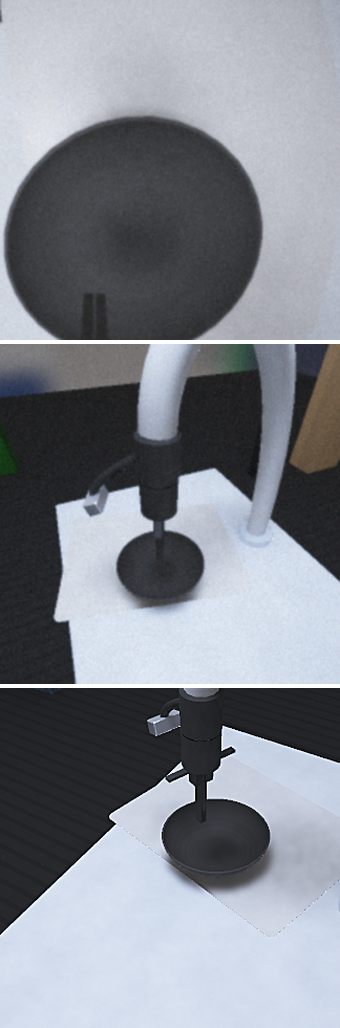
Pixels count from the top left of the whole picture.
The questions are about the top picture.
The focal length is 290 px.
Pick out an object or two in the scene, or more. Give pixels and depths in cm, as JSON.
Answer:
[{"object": "bowl", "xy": [134, 234], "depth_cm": 23.8}]

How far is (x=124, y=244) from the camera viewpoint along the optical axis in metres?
0.237

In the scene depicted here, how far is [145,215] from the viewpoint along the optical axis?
23.8 cm

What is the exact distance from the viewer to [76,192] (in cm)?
21.5

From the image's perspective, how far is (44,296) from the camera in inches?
7.81

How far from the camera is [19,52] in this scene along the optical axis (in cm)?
19.6

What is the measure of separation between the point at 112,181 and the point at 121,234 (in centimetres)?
4.7

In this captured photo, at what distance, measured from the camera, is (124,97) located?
22.3cm

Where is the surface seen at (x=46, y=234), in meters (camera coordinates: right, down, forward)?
(-0.095, 0.050, 0.206)

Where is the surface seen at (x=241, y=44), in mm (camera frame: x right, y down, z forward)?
(68, -111, 242)

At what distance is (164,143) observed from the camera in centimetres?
21.1

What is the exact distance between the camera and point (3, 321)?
0.223 m
